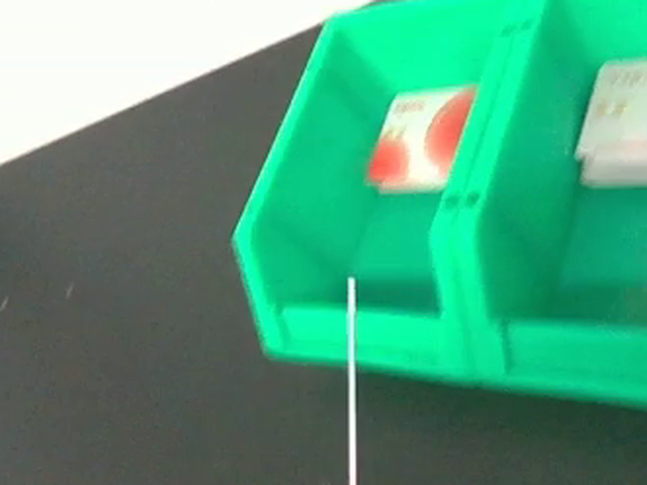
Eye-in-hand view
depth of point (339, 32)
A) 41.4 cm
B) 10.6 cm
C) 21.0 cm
A
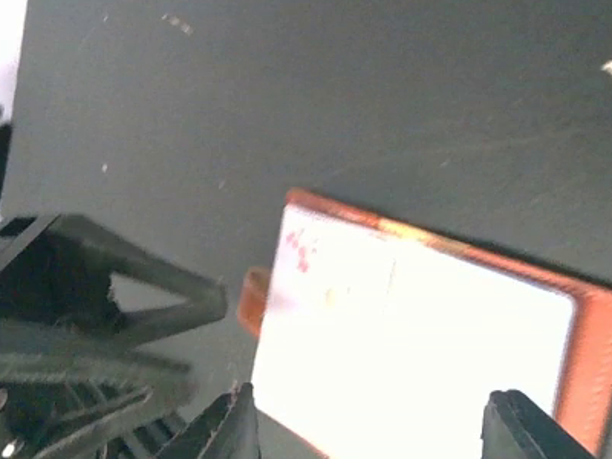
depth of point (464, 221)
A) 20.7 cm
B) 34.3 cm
A
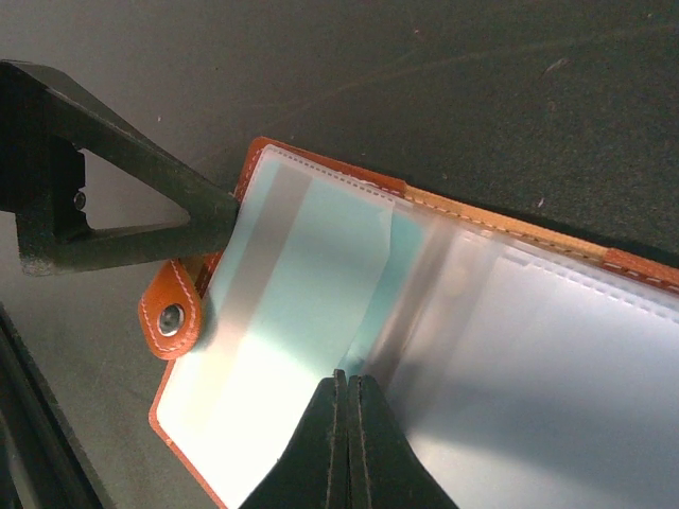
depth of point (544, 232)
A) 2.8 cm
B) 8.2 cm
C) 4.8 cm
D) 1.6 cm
B
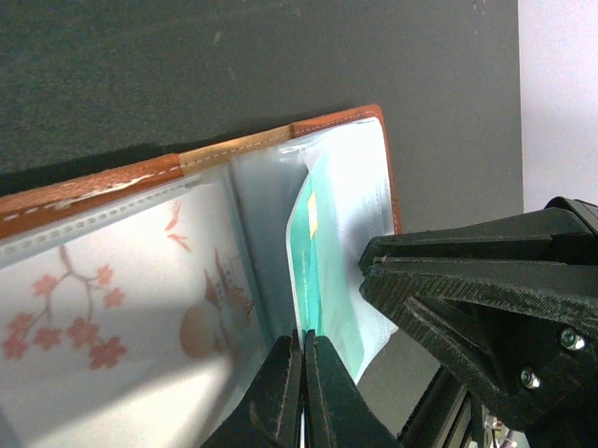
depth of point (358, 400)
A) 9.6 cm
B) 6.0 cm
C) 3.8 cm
B
